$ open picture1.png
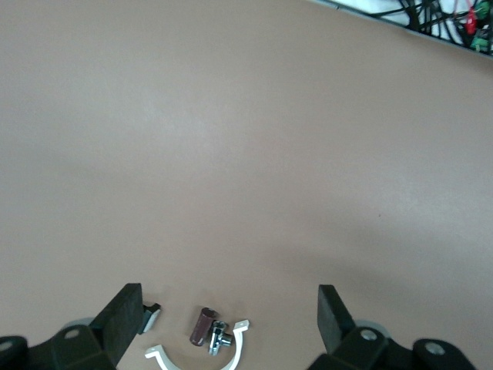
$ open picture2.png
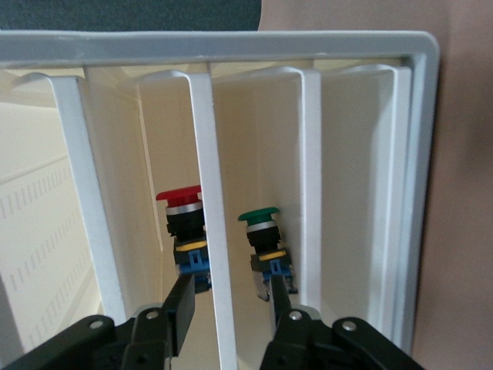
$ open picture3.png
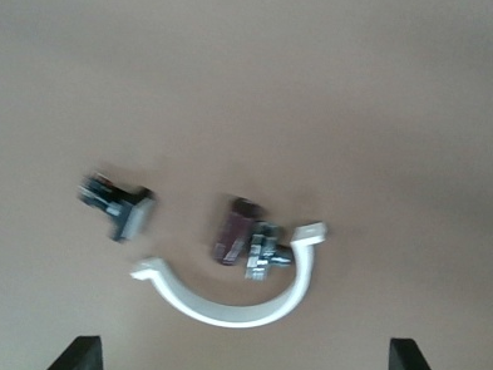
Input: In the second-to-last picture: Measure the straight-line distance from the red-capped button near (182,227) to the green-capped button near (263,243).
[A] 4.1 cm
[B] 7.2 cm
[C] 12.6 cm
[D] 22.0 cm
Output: B
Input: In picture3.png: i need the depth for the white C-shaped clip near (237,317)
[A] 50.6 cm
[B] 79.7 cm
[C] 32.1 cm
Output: A
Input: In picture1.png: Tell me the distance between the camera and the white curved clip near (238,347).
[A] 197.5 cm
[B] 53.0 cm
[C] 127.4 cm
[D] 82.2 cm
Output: B
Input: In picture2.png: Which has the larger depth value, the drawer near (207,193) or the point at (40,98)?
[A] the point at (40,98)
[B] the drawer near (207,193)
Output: A
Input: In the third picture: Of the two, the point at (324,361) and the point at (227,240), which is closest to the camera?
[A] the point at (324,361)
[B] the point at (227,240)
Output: B
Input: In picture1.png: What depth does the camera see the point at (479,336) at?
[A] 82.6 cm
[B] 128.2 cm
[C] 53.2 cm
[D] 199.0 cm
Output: C
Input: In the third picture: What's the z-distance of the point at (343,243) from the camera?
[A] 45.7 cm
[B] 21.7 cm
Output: A
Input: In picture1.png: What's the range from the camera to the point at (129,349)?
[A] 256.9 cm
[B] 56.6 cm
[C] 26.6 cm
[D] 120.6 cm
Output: B
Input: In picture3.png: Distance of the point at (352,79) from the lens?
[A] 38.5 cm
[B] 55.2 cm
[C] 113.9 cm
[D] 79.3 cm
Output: A
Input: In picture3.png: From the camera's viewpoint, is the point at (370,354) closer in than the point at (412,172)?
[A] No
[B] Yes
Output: A
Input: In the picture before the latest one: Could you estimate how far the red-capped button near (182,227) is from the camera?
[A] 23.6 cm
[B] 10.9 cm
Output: A
